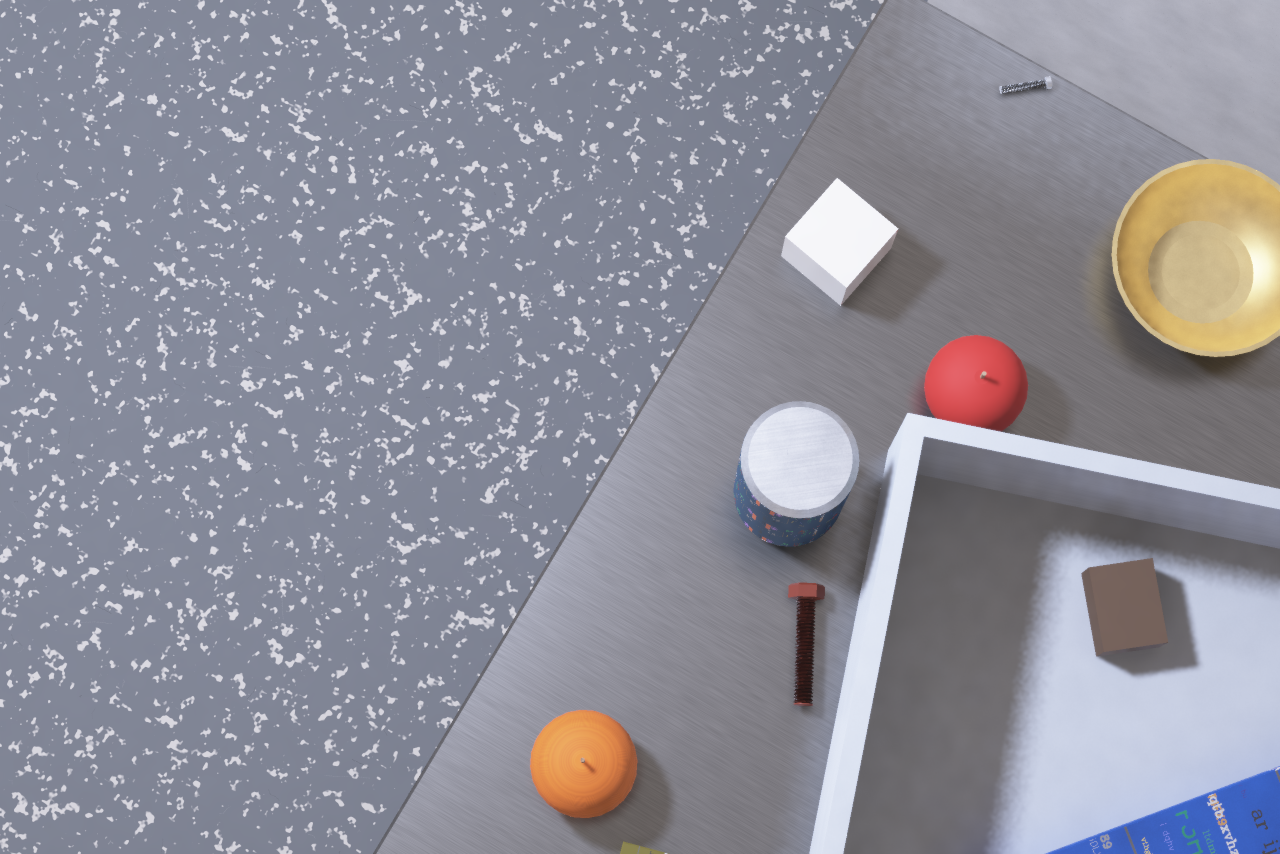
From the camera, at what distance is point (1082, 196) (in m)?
1.644

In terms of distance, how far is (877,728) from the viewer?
1.582 m

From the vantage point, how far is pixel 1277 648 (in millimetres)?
1590

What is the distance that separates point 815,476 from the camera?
1.488 meters

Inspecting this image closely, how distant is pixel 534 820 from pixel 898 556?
0.902 feet

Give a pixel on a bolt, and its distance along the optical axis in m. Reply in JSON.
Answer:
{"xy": [805, 638], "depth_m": 1.580}

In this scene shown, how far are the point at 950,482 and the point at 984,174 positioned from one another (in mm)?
193

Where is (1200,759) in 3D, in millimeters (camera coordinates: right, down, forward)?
(329, 195, 1578)

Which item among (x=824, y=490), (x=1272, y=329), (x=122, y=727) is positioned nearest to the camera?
(x=824, y=490)

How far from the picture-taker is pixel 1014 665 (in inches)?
62.54

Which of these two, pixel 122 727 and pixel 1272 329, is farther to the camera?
pixel 122 727

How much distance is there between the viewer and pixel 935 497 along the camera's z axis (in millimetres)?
1607

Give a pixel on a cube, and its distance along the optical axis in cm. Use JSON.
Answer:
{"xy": [838, 241], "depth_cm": 159.0}

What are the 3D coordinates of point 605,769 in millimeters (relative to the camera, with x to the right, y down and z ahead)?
(-20, 194, 1526)

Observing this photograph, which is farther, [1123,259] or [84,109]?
[84,109]

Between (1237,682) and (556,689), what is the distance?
0.402 meters

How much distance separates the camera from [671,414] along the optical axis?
161.9 cm

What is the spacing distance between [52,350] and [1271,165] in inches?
40.78

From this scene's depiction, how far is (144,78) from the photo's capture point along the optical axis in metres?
2.366
